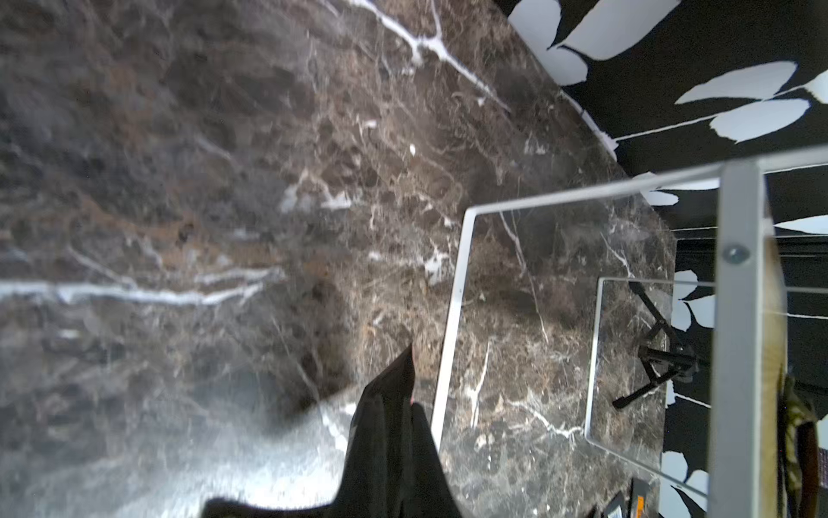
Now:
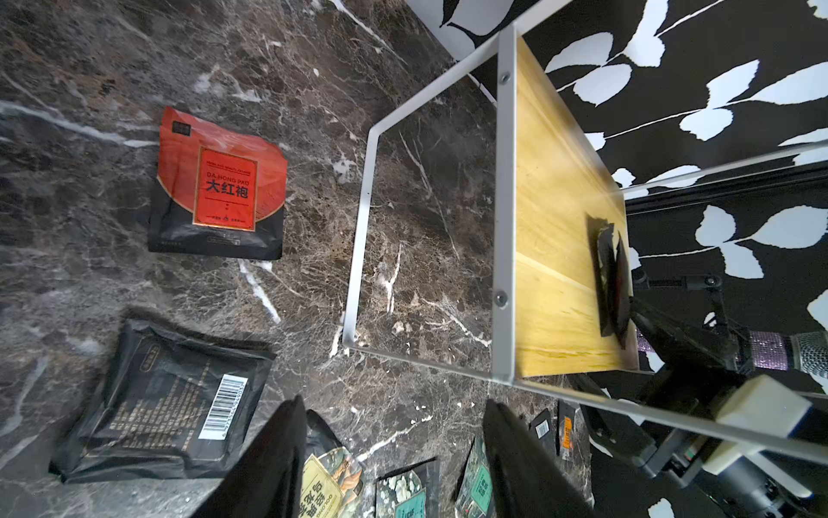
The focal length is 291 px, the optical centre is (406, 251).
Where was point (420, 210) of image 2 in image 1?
[512, 294]
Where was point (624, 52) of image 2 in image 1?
[806, 86]
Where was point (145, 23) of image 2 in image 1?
[228, 137]
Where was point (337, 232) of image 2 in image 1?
[425, 346]
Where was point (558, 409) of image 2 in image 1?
[631, 489]
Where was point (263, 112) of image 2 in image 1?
[353, 219]
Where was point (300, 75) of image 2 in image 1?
[395, 159]
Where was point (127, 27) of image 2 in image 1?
[207, 149]
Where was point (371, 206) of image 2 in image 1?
[462, 304]
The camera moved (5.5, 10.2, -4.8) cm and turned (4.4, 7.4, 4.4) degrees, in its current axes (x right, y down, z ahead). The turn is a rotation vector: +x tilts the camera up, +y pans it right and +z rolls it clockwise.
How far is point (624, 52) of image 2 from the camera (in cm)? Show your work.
Match in image 1: (806, 86)
Lens distortion: small, but non-square pixels can throw off triangulation
Depth ≈ 42.6 cm
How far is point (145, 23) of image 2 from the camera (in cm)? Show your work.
Match in image 1: (228, 137)
Lens distortion: small, but non-square pixels can throw off triangulation
Depth ≈ 18.6 cm
